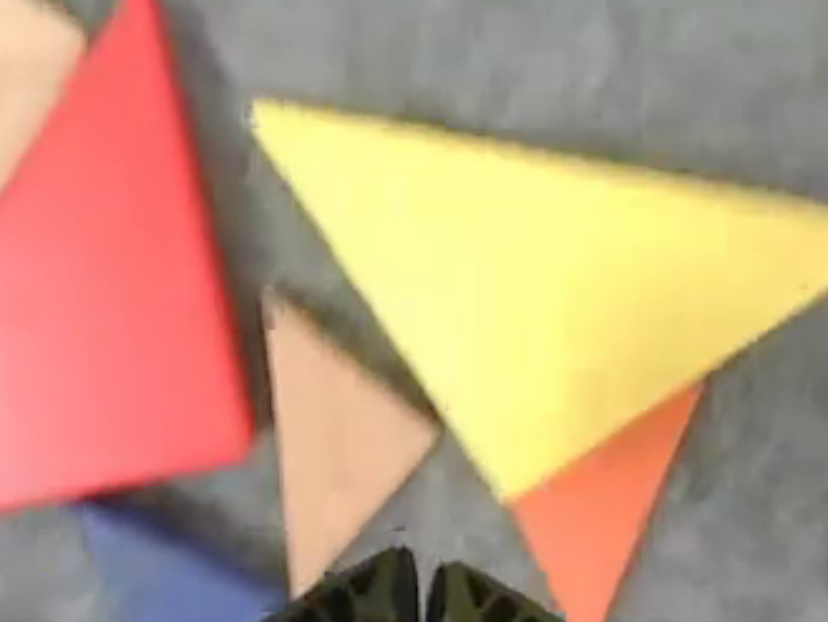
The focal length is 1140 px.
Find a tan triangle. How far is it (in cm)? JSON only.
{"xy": [338, 439], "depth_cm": 17.6}
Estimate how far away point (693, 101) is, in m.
0.180
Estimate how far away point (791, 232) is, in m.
0.159
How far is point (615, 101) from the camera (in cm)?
17.8
